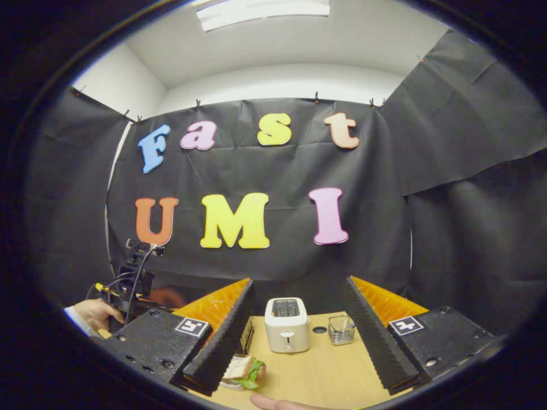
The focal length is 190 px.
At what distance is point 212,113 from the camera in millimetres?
1012

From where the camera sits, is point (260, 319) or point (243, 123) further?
point (243, 123)

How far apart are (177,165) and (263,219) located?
630 millimetres

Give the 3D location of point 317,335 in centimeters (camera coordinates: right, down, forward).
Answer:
(14.4, 55.0, 50.0)

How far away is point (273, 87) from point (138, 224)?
136.3 centimetres

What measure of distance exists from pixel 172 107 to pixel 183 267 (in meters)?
1.273

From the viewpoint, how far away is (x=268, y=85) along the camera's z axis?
1107mm

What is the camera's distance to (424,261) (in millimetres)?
588

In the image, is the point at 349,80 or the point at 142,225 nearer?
the point at 142,225

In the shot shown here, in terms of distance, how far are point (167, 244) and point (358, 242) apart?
98.5cm

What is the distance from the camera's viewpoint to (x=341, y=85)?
1053mm

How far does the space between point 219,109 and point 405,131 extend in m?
1.120

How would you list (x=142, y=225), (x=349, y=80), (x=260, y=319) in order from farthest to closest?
(x=349, y=80) → (x=142, y=225) → (x=260, y=319)

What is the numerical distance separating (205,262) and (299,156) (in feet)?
2.542

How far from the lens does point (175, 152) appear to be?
3.166 feet

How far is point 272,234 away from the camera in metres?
0.858

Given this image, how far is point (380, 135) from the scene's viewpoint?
2.894ft

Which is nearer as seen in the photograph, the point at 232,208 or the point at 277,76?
the point at 232,208

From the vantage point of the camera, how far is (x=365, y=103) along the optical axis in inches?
38.50

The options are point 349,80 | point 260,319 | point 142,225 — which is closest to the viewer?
point 260,319

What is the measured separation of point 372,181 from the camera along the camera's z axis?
851mm

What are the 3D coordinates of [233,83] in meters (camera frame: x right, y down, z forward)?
(-0.347, -1.087, 1.123)

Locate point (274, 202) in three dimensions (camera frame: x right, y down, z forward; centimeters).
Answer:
(0.4, -1.4, 88.7)
